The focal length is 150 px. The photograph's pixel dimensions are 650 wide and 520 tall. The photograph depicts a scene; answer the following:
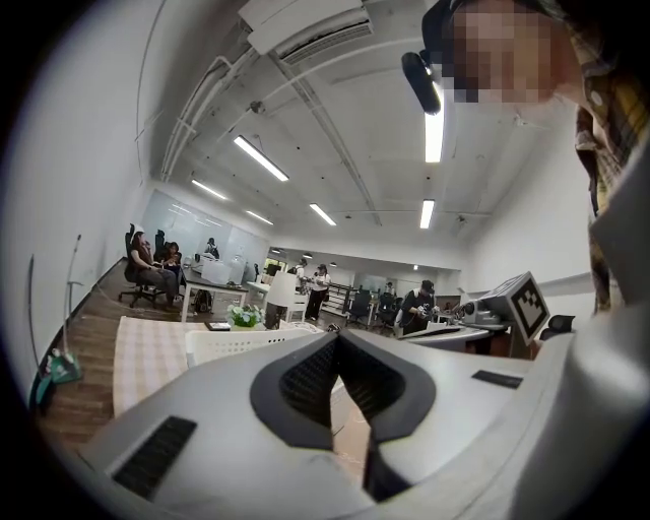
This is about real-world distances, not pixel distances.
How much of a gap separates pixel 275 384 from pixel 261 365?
13 mm

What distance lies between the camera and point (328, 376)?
0.09 meters

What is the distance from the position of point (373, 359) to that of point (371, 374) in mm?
10

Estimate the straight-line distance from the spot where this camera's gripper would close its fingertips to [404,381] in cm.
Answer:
6.5

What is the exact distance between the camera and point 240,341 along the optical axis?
30.6 centimetres

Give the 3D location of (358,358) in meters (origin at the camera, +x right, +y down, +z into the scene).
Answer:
(0.015, 0.063, 0.083)

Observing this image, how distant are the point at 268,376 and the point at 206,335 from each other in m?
0.33

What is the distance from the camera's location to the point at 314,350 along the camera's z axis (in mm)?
77

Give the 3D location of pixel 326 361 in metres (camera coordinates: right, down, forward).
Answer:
(-0.005, 0.068, 0.086)

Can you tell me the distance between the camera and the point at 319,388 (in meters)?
0.07

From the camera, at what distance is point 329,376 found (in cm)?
8.7

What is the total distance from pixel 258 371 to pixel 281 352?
0.02m

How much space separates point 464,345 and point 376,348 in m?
0.12

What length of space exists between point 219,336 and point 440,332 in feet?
1.35

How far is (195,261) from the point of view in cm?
156.3

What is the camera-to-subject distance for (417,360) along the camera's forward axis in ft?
0.19

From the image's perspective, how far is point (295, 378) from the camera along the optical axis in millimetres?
59

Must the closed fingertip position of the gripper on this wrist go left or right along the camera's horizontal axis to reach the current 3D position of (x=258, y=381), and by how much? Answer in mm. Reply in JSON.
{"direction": "left", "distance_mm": 38}

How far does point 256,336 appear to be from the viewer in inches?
13.54

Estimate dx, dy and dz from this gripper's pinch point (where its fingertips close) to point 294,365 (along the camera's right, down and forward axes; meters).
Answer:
(-0.026, -0.003, -0.050)

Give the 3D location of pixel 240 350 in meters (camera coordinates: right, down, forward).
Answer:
(-0.228, 0.234, 0.303)
